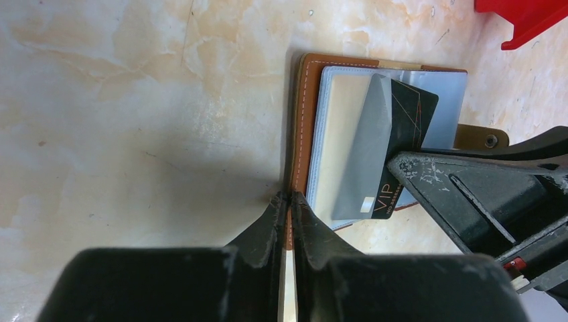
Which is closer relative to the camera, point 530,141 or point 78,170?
point 78,170

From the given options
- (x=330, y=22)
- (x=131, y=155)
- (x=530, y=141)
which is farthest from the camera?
(x=530, y=141)

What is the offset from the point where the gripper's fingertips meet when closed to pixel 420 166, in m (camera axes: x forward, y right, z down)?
(0.018, 0.076, -0.016)

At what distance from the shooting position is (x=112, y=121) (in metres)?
0.10

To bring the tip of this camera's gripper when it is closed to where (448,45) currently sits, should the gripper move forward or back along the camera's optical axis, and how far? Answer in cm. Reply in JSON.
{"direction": "forward", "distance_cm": 5.6}

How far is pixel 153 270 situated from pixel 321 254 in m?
0.05

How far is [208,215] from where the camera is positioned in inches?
5.09

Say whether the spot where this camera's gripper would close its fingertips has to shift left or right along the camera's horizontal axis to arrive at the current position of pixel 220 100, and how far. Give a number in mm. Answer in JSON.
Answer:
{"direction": "left", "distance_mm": 28}

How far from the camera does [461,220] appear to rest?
0.552 ft

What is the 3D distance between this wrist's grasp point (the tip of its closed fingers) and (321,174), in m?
0.02

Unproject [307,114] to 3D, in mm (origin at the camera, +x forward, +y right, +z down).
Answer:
(141, 9, -23)

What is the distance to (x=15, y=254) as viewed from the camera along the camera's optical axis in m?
0.09

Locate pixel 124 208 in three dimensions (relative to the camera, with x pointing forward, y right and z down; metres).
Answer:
(0.107, -0.061, 0.018)

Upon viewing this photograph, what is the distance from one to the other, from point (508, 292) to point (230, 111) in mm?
108

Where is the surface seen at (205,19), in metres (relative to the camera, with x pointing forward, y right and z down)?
(0.105, -0.031, -0.052)

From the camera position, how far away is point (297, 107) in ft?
0.46

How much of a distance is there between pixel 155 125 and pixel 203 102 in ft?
0.07

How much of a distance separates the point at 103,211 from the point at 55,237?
16 millimetres

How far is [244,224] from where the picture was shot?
0.469 ft

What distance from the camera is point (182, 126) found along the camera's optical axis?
0.11m

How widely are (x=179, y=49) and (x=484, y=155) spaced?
7.08 inches

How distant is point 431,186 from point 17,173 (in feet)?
0.61

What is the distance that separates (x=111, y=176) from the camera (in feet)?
0.33

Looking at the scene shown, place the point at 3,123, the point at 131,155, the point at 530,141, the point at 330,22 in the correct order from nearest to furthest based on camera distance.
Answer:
the point at 3,123 → the point at 131,155 → the point at 330,22 → the point at 530,141

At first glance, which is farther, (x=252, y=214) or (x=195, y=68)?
(x=252, y=214)

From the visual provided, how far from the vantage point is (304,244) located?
82mm

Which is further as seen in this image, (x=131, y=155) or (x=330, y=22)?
(x=330, y=22)
